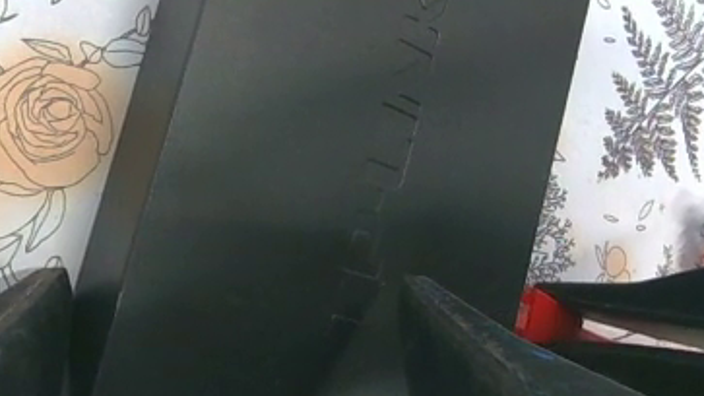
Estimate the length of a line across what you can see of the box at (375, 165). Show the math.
Physical size: about 9.4 cm
Edges: (134, 95), (538, 213)
Size in pixels = sqrt((538 - 134)^2 + (213 - 95)^2) = 421 px
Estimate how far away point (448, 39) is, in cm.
15.9
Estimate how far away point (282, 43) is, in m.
0.14
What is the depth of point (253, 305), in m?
0.14
